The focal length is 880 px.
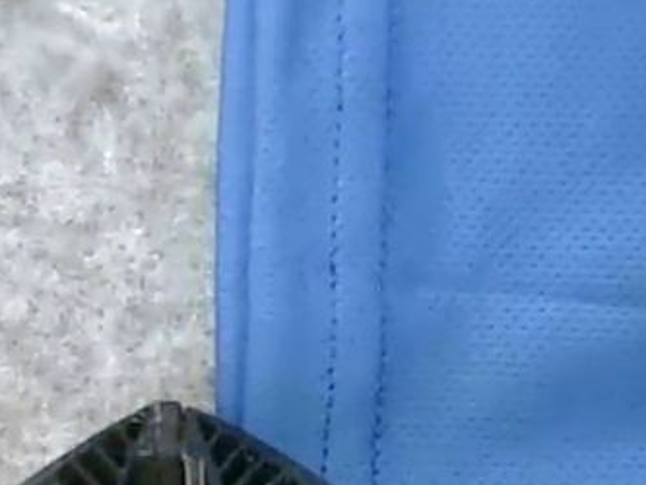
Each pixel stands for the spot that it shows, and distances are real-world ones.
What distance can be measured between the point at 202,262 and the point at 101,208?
0.67 inches

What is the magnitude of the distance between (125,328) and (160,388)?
10mm

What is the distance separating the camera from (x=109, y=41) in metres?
0.13

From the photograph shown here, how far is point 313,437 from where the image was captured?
0.13m

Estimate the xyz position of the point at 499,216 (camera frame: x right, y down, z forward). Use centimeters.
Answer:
(2.5, -0.4, 12.9)

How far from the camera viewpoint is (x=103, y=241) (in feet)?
0.42

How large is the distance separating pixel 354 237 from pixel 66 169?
1.70 inches

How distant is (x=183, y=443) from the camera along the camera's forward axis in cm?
11.1

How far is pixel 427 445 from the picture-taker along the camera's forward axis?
0.13 m

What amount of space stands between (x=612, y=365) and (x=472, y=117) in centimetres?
4.0

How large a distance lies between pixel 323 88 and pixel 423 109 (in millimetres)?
15

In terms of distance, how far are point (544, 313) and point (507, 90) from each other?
0.105 ft

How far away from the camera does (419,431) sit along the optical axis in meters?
0.13

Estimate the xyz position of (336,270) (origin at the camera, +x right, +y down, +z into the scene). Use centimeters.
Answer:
(0.2, 0.4, 12.7)

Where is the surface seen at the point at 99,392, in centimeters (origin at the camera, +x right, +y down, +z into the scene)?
(-3.3, 2.3, 12.9)

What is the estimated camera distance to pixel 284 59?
5.05 inches

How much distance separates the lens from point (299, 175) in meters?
0.13

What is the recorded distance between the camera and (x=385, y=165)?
129mm
